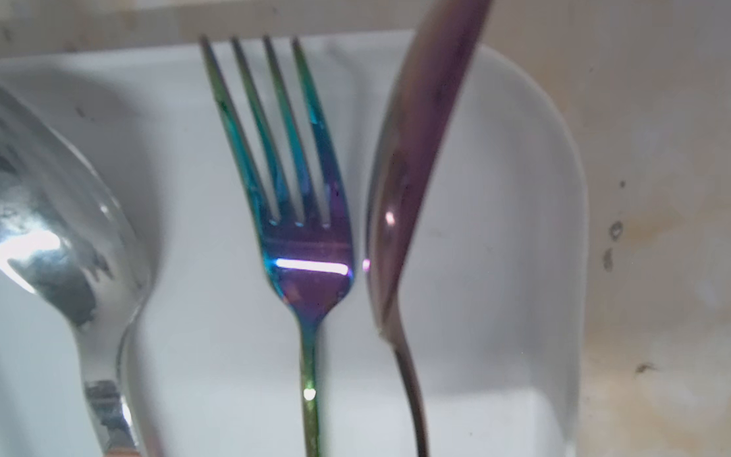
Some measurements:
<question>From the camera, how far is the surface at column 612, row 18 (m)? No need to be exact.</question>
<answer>About 0.09 m from the camera.</answer>
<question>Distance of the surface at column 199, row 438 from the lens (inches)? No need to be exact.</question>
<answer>I'd estimate 5 in.</answer>
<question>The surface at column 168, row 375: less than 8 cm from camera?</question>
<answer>No</answer>
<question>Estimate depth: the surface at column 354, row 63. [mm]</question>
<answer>Depth: 99 mm.</answer>
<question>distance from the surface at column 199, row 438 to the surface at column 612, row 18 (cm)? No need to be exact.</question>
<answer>It comes to 15 cm.</answer>
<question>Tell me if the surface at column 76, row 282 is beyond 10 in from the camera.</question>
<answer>No</answer>
